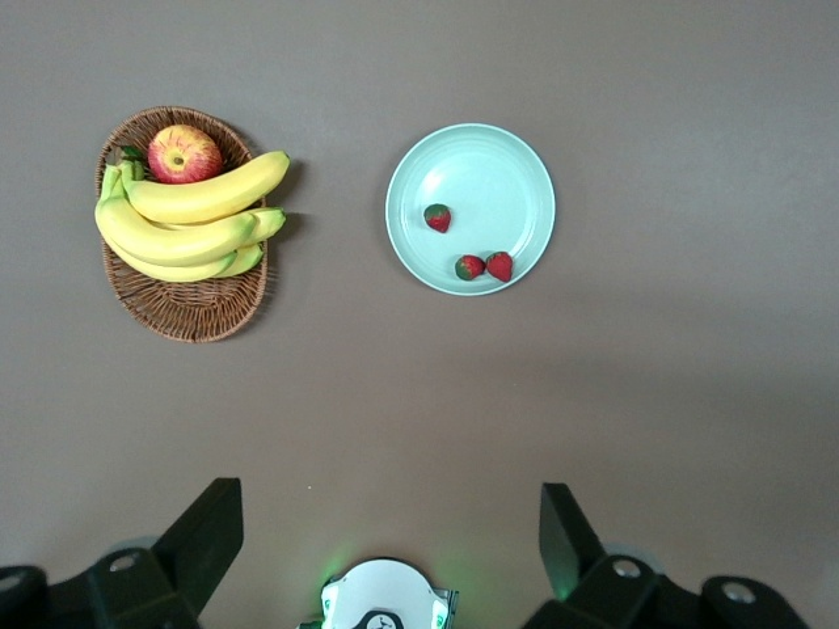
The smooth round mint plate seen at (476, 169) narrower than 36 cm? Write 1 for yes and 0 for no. 1
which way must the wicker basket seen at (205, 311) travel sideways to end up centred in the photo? right
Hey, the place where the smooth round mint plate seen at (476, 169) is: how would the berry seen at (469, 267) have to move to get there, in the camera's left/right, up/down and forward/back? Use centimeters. right 0.8 / up 11.7 / back 0.3
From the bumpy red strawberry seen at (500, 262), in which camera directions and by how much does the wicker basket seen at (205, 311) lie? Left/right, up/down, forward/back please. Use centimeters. left 37.3 / down 5.7 / forward 5.0
